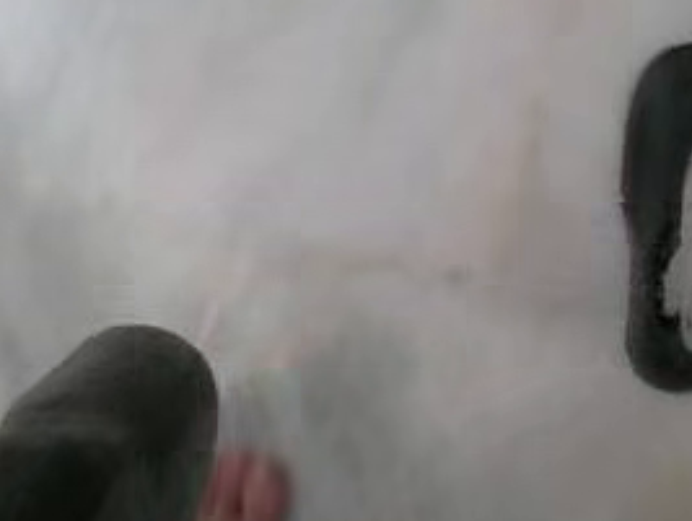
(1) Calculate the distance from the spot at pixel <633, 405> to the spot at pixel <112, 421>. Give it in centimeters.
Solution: Roughly 55.2 centimeters in a straight line.
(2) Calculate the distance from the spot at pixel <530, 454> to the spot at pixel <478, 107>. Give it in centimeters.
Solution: Roughly 20.2 centimeters in a straight line.
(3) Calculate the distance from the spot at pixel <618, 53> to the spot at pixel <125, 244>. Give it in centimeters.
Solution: Roughly 29.7 centimeters in a straight line.
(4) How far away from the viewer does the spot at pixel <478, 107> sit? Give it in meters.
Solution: Looks like 0.588 meters.
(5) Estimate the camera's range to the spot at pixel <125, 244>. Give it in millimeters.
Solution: 619 millimeters.
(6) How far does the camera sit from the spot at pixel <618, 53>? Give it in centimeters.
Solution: Its depth is about 57.6 centimeters.
